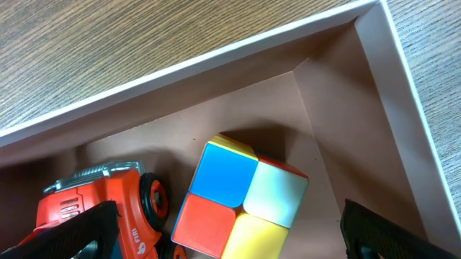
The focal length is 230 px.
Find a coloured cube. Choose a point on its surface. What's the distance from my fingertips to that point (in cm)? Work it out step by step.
Where the fingertips would meet: at (228, 212), depth: about 9.5 cm
Coloured cube: at (274, 197), depth: about 10.5 cm
Ahead = object depth - fingertip depth = 10.5 - 9.5 = 1.0 cm
Right of the fingertips: about 2.1 cm
Down from the fingertips: about -0.3 cm
Total distance = sqrt(ahead^2 + right^2 + down^2) = sqrt(1.0^2 + 2.1^2 + (-0.3)^2) = 2.3 cm
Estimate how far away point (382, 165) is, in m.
0.09
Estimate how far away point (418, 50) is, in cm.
15.0
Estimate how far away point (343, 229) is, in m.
0.10
